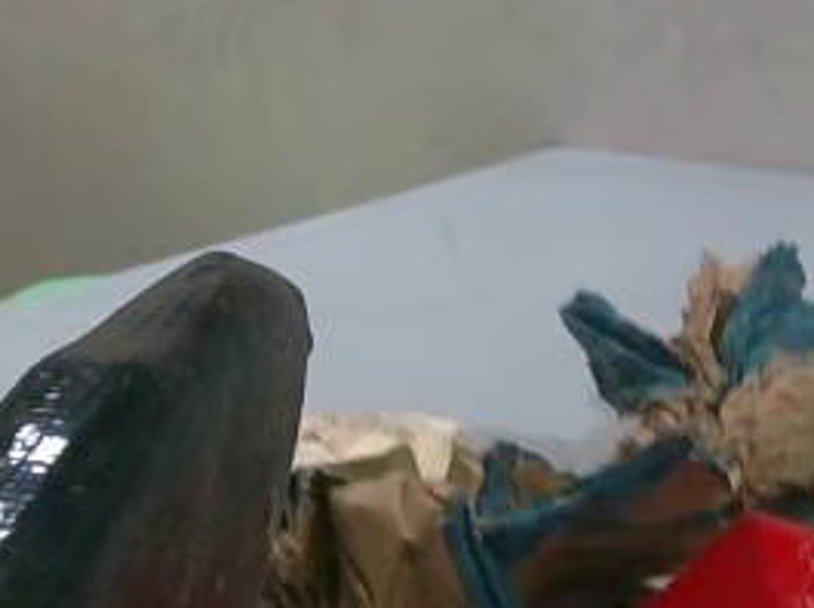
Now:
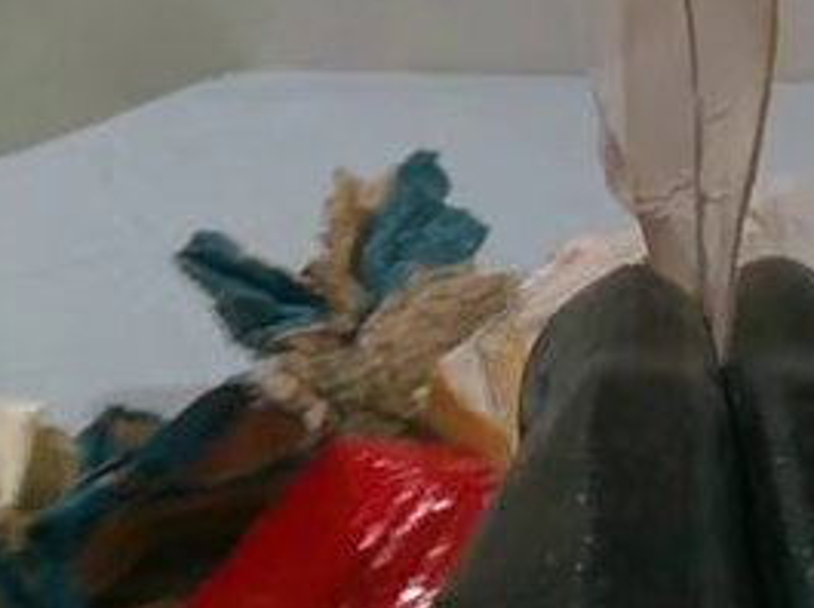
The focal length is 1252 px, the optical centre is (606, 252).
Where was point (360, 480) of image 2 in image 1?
[777, 546]
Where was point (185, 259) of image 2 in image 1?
[569, 314]
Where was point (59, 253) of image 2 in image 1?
[412, 298]
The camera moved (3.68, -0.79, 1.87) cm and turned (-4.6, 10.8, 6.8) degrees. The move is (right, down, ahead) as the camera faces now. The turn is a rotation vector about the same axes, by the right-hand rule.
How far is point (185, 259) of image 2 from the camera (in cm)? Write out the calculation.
In image 1: (569, 314)
Lens distortion: small
Without the rotation = (569, 314) rotated by (4.6, -10.8, -6.8) degrees = (331, 232)
Disparity in x = 331 − 185 = 146 px
Pixels from centre = 331 − 606 = -275 px
Depth = (focal length × move right − pixels from centre × move ahead) ÷ disparity = (1252 × 3.68 − (-275) × 1.87) ÷ 146 = (4607.36 − (-514.25)) ÷ 146 = 5121.61 ÷ 146 = 35.1 cm
